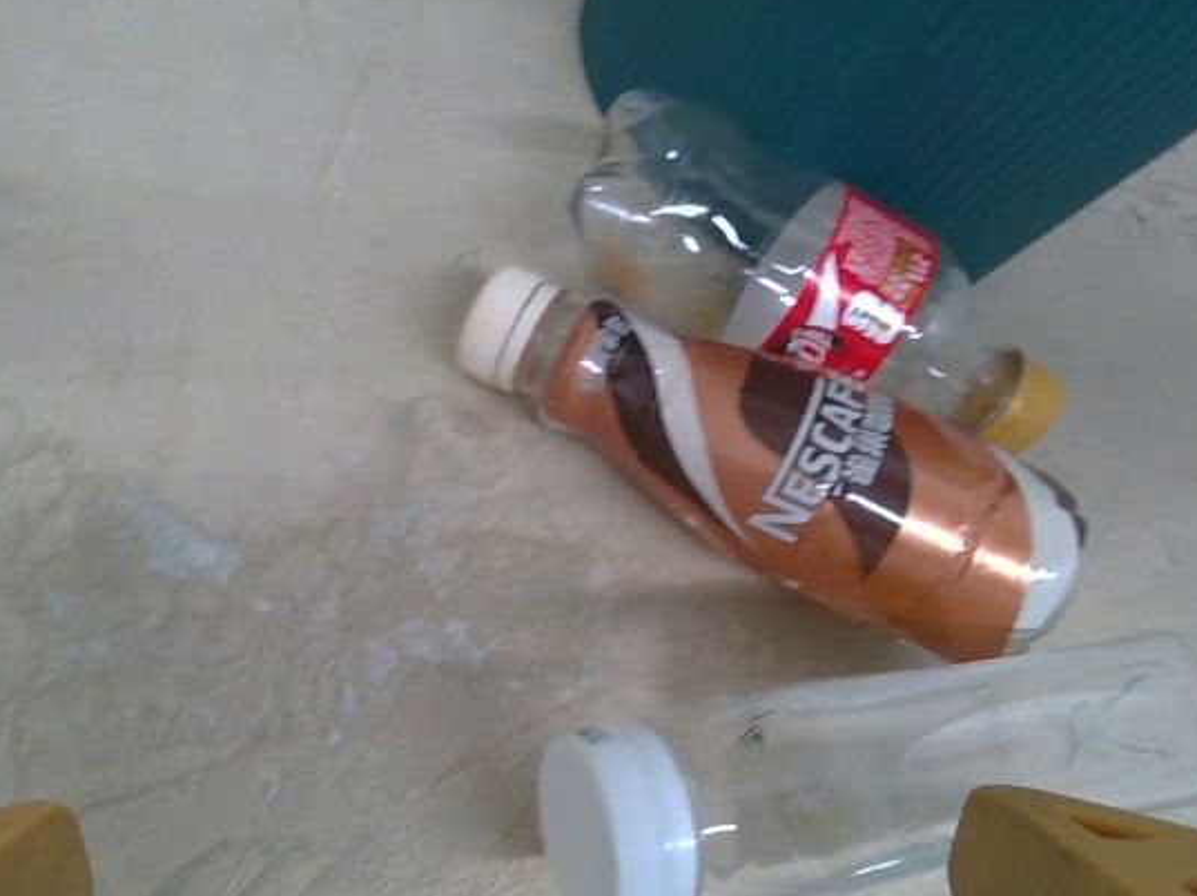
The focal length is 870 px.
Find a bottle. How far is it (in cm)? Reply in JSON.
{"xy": [837, 489], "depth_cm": 20.8}
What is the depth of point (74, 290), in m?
0.23
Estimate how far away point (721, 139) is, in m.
0.24
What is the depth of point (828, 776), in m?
0.19
